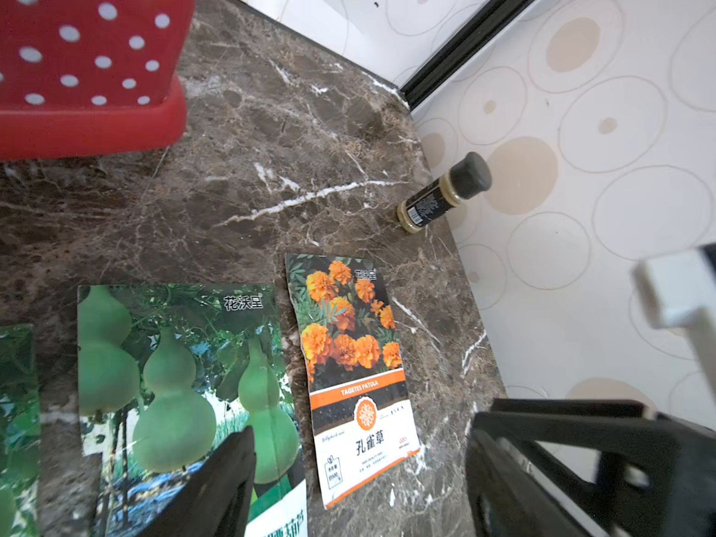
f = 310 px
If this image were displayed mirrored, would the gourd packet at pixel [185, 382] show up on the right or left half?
right
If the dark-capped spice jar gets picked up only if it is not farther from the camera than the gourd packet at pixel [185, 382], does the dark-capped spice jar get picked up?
no
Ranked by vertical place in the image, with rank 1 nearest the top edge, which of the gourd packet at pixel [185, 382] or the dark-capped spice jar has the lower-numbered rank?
the dark-capped spice jar
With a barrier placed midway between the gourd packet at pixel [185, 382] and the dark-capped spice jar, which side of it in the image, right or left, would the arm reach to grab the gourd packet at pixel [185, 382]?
left
